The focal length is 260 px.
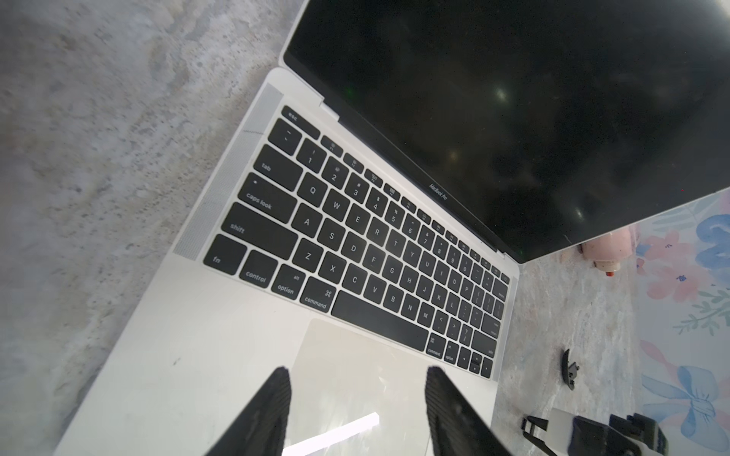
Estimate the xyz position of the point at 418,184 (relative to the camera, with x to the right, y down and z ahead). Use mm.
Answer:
(49, -37, 214)

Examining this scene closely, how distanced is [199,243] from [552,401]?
42.9 cm

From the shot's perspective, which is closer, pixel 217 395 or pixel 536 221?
pixel 217 395

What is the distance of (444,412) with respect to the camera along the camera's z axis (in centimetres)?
7.5

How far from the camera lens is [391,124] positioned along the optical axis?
0.592 ft

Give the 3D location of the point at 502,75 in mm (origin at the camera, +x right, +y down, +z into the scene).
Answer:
(84, -86, 149)

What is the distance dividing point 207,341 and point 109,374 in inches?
1.51

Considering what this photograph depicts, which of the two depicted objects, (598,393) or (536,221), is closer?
(536,221)

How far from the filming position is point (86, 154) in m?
0.119

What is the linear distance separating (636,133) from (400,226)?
16.0 centimetres

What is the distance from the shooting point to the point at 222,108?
0.148 metres

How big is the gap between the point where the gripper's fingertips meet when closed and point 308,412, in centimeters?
8.9

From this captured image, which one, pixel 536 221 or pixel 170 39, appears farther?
pixel 536 221

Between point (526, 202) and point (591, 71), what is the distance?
0.328ft

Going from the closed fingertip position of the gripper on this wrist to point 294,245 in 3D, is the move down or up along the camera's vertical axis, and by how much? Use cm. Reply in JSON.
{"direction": "up", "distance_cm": 4.2}

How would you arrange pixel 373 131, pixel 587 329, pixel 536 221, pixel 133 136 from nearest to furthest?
1. pixel 133 136
2. pixel 373 131
3. pixel 536 221
4. pixel 587 329

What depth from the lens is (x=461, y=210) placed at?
236 millimetres

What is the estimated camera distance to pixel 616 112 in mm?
156

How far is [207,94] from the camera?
14.4 cm

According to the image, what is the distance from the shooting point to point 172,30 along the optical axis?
0.453 feet

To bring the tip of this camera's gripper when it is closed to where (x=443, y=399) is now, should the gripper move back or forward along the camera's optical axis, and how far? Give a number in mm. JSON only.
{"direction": "back", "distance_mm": 18}

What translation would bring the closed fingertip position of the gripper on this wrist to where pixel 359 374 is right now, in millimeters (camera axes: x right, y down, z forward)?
(0, 43, 82)

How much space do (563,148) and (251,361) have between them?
9.42 inches

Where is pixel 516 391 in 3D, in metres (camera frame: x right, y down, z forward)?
(0.174, 0.166, 0.283)

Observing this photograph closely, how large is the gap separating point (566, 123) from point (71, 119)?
0.890ft

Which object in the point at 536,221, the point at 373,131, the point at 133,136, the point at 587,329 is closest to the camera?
the point at 133,136

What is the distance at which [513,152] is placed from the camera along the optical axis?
18.6 centimetres
